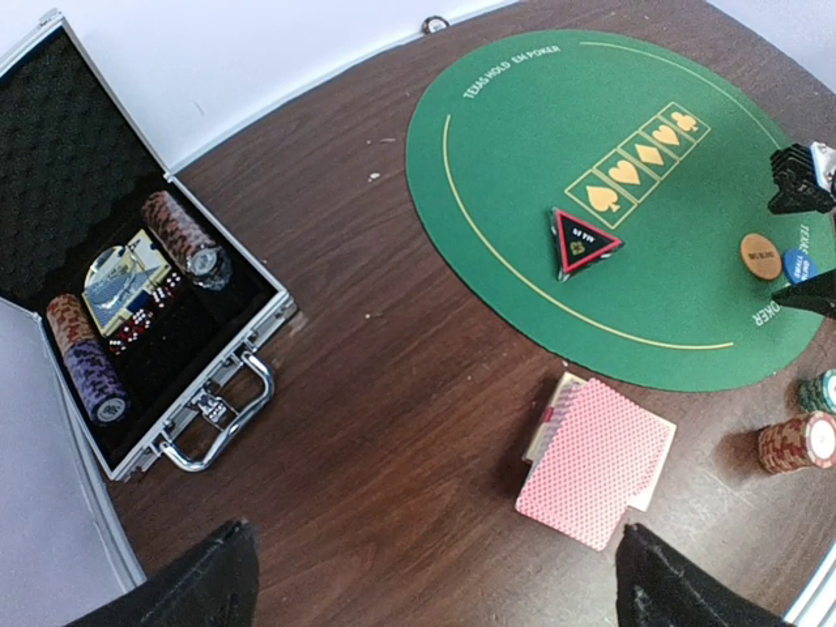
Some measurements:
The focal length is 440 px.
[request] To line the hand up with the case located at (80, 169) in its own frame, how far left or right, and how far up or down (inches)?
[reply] Left: 12.0 in, up: 3.7 in.
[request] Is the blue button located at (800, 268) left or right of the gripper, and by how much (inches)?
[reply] Right: 14.2 in.
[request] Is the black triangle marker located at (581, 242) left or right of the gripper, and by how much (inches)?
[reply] Right: 4.7 in.
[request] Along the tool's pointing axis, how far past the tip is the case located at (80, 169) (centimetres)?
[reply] 24.7 cm.
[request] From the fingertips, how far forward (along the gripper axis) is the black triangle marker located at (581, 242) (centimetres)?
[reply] 27.2 cm.
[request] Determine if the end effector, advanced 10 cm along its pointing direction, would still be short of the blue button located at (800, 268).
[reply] Yes.
